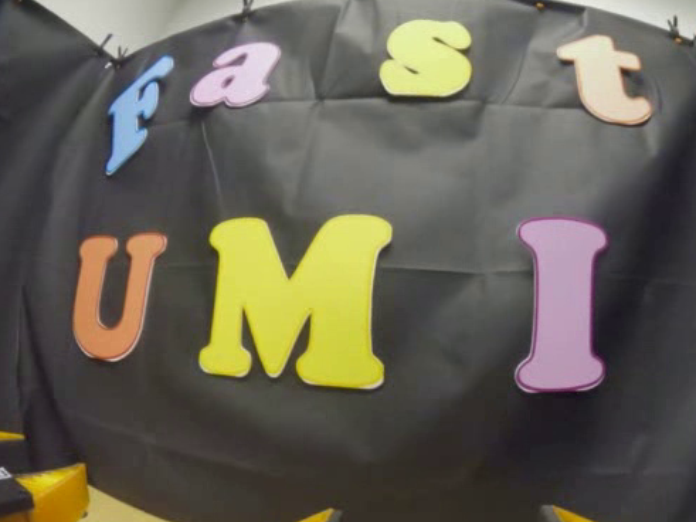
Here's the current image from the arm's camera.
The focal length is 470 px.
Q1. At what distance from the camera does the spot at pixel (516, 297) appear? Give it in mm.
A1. 713 millimetres

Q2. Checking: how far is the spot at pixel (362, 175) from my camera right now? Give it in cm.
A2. 83.2 centimetres

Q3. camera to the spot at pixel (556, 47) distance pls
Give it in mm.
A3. 865 millimetres

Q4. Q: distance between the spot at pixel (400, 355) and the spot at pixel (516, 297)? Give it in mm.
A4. 217 millimetres

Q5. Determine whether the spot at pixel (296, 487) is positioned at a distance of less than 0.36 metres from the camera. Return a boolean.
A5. False

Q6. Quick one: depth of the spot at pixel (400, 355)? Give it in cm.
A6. 73.0 centimetres

